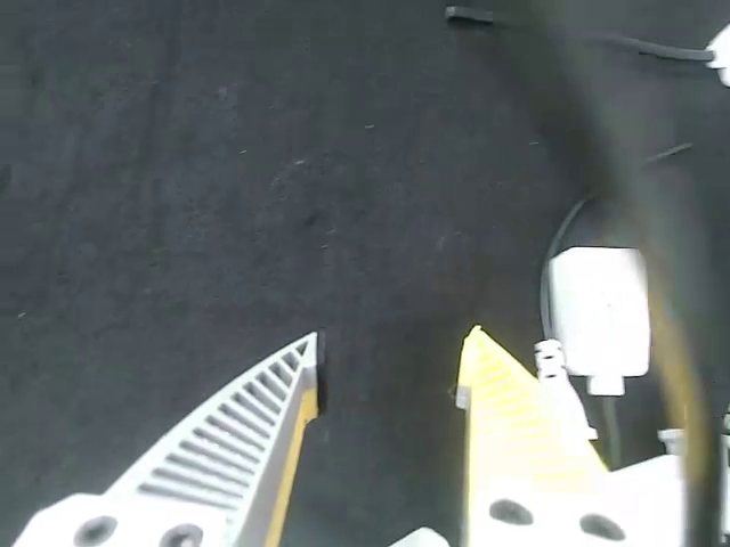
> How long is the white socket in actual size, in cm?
Taking its longest dimension, the white socket measures about 5.6 centimeters.
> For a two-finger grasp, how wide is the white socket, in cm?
Side to side, the width of the white socket is about 3.6 centimeters.
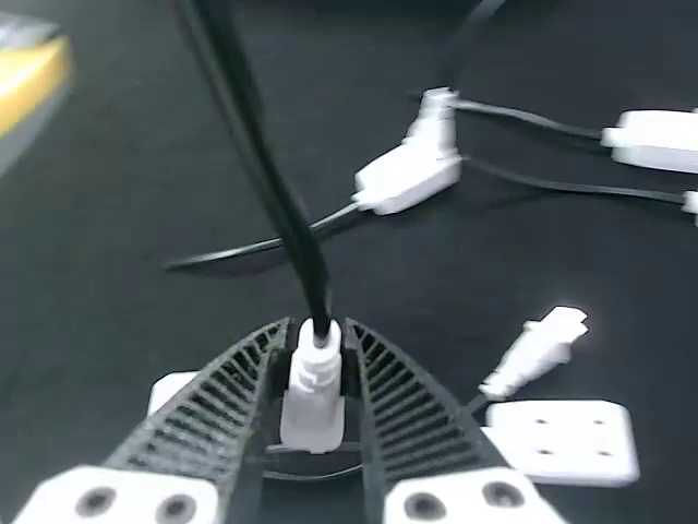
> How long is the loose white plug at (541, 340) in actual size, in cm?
Taking its longest dimension, the loose white plug at (541, 340) measures about 5.6 centimeters.
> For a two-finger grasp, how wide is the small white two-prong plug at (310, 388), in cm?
Side to side, the width of the small white two-prong plug at (310, 388) is about 1.3 centimeters.
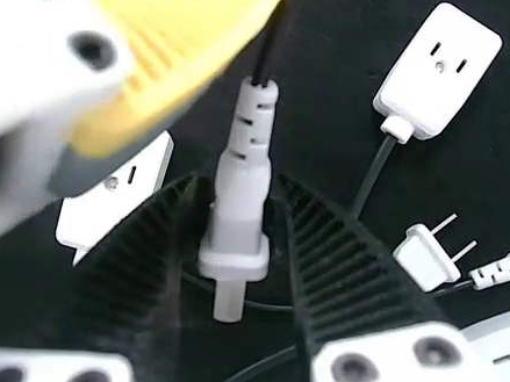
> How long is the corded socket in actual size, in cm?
Taking its longest dimension, the corded socket measures about 5.7 centimeters.
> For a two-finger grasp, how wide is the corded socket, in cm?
Side to side, the width of the corded socket is about 2.9 centimeters.
